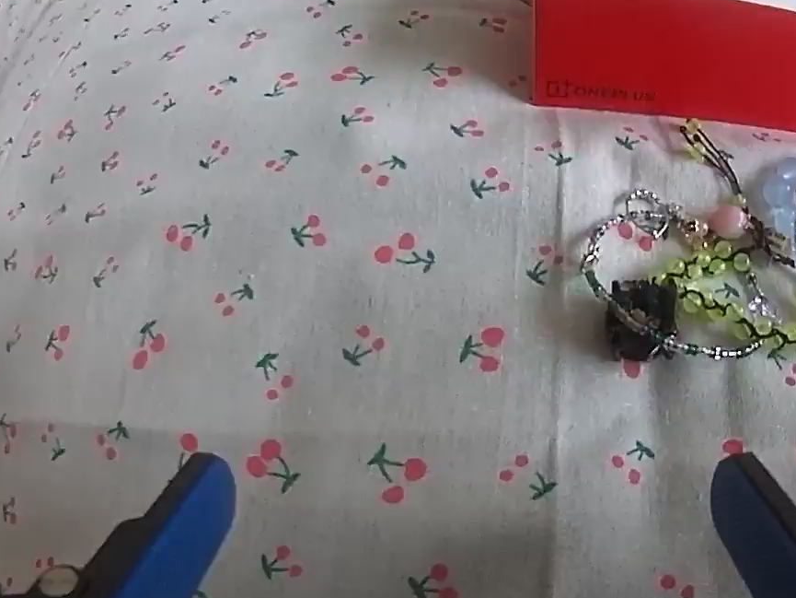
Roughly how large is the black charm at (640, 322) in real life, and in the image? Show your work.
True size ≈ 2.3 cm
Endpoints: (639, 360), (642, 280)
Size in pixels = √((642 − 639)² + (360 − 280)²) = 80 px
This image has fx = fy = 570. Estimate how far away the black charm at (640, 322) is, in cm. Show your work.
Depth = focal length × true size / size in pixels = 570 × 2.3 / 80 = 16.4 cm
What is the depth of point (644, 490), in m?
0.136
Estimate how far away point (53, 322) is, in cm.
17.5
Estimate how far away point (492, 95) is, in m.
0.204
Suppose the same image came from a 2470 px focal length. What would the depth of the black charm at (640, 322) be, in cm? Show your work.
Depth = focal length × true size / size in pixels = 2470 × 2.3 / 80 = 71.0 cm
